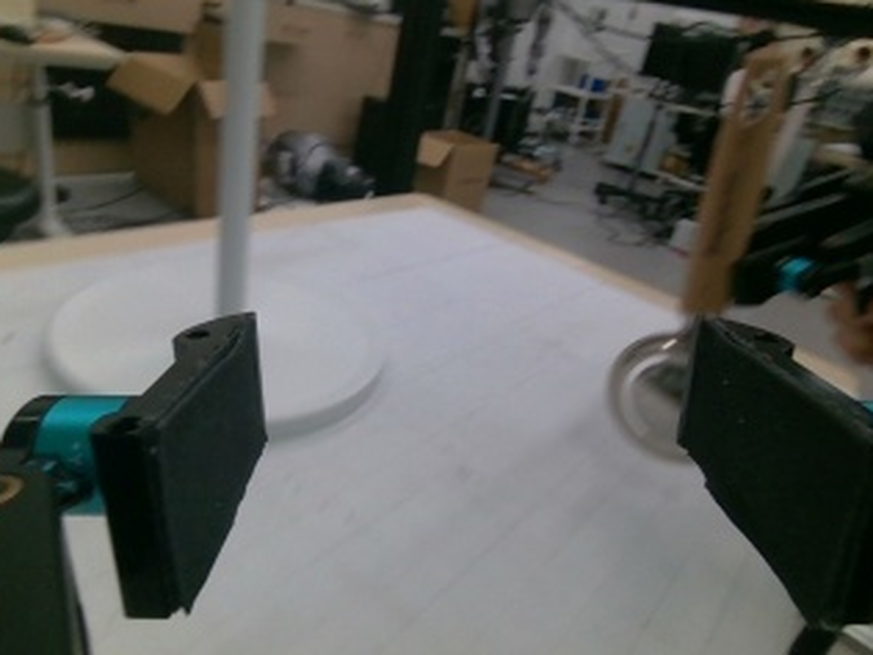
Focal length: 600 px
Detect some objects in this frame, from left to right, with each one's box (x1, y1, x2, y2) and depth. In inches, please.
- cardboard box: [108, 53, 274, 218], 83.5 in
- cardboard box: [414, 130, 497, 213], 109.9 in

